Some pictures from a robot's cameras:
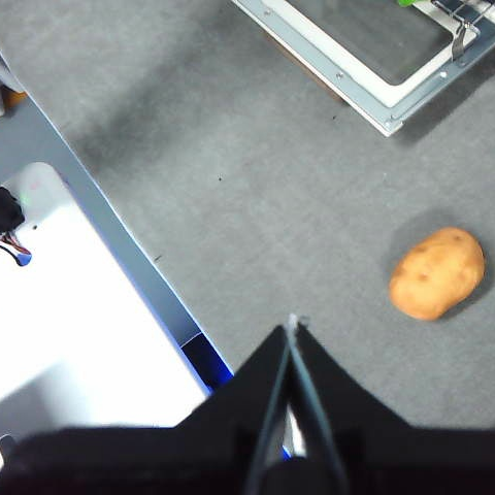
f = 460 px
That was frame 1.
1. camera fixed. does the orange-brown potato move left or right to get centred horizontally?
Left.
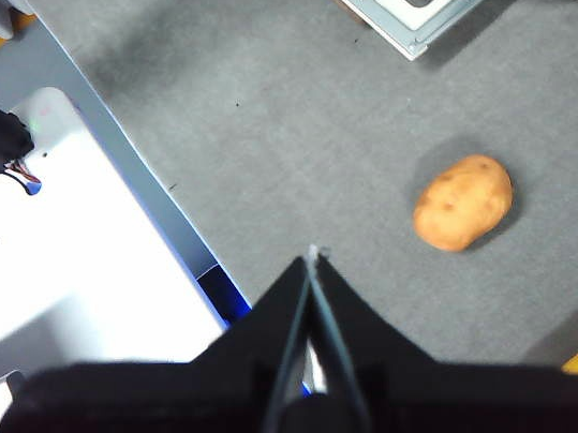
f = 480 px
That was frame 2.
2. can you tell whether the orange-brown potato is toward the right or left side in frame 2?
Right.
